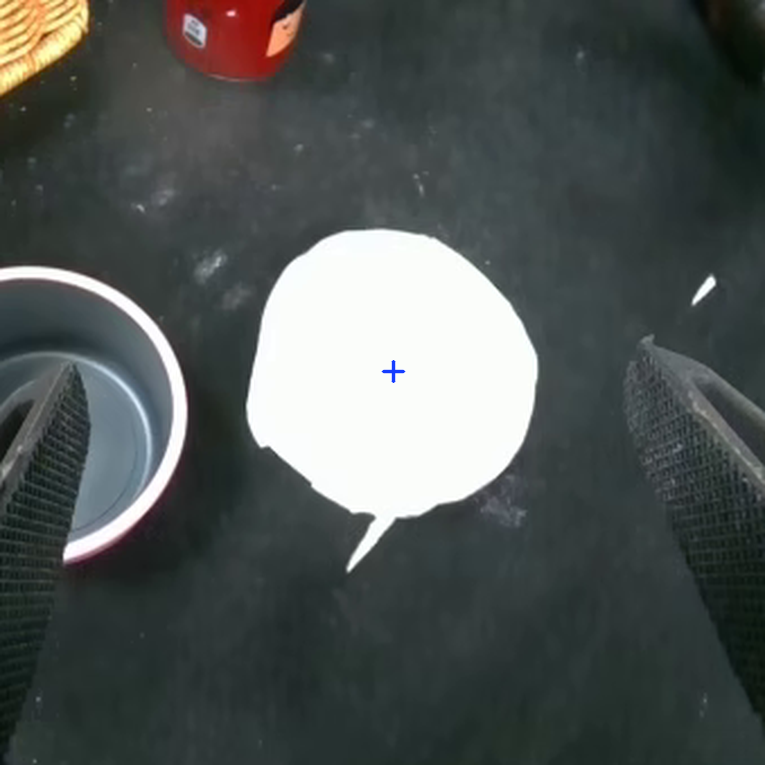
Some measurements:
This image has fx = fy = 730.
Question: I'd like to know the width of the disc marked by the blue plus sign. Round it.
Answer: 10 centimeters.

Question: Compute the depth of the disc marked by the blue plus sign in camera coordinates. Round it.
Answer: 26 centimeters.

